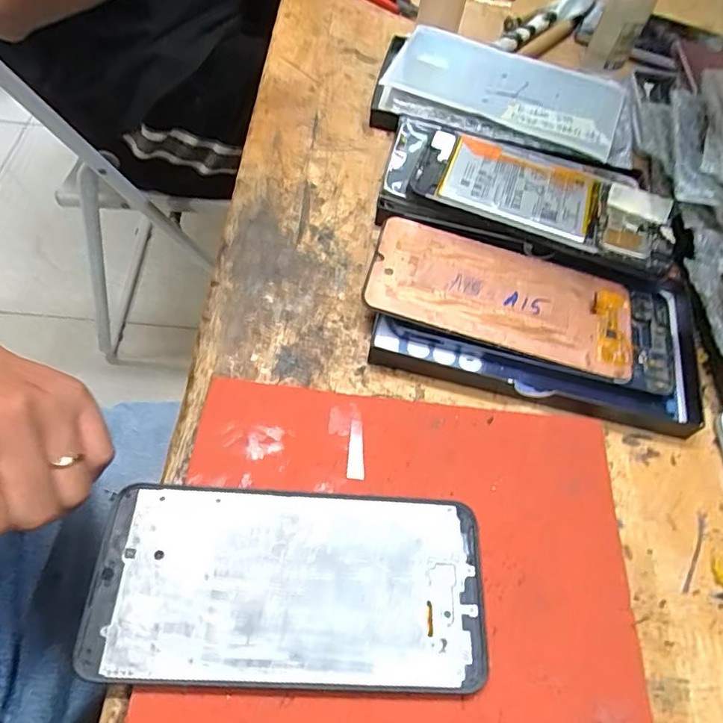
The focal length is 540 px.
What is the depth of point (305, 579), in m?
0.220
